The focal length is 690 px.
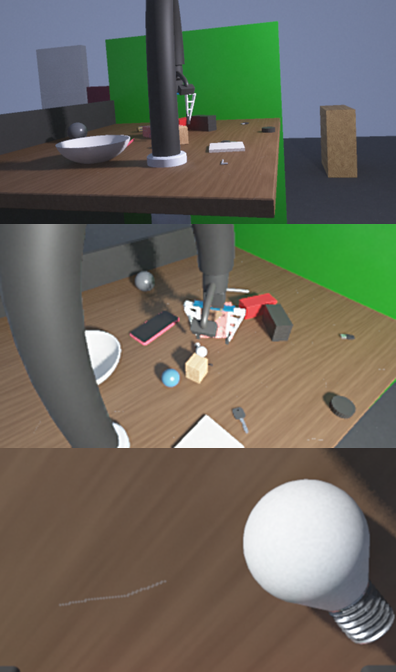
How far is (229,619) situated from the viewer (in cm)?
17.6

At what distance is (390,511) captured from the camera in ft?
0.533

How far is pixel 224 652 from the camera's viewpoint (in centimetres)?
18.0

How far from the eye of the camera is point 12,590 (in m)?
0.171

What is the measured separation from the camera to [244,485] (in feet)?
0.521

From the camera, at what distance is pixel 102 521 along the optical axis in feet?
0.533

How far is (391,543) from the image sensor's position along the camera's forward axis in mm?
166

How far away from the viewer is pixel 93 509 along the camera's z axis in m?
0.161
